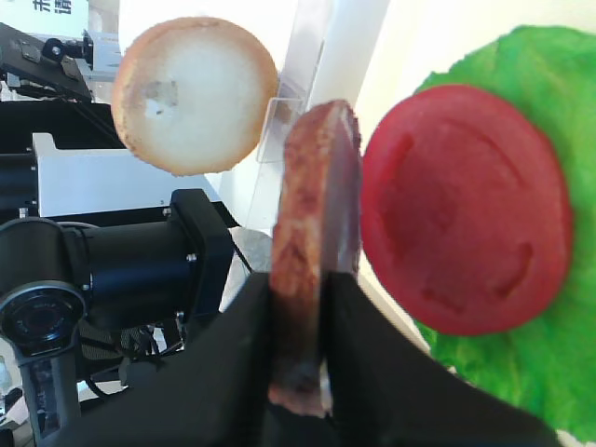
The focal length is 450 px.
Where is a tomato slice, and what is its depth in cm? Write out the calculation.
Position in the image: (467, 209)
Opposite edges: (466, 86), (466, 334)
Apparent size = 334 − 86 = 248 px
True size ≈ 8.0 cm
Distance = focal length × true size ÷ apparent size = 450 × 8.0 ÷ 248 = 14.5 cm
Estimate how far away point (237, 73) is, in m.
0.259
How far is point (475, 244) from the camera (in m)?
0.144
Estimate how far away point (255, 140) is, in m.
0.292
